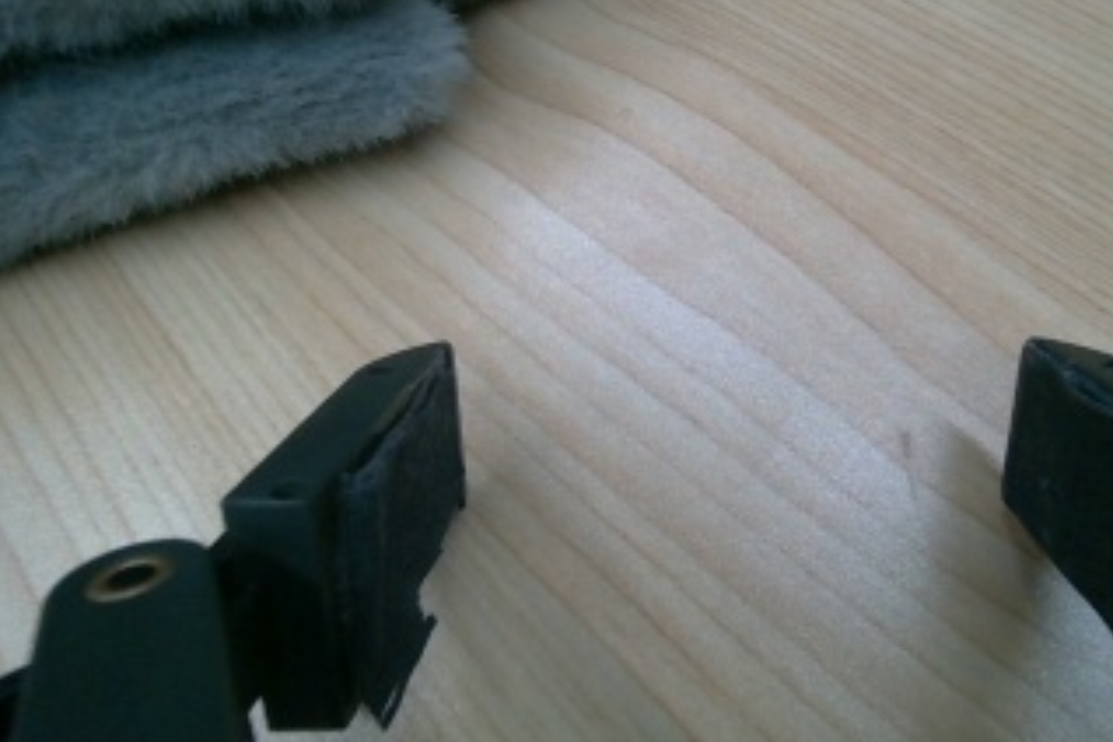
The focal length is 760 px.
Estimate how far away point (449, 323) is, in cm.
11.8
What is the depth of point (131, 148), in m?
0.112
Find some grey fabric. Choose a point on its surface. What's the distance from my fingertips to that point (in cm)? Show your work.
Where the fingertips would meet: at (726, 390), depth ~ 11.2 cm
Grey fabric: at (71, 148), depth ~ 11.0 cm
Forward = object depth - fingertip depth = 11.0 - 11.2 = -0.2 cm
Right of the fingertips ~ -9.5 cm
Down from the fingertips ~ -3.5 cm
Distance = sqrt(forward**2 + right**2 + down**2) = sqrt((-0.2)**2 + (-9.5)**2 + (-3.5)**2) = 10.1 cm
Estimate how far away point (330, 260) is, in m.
0.123
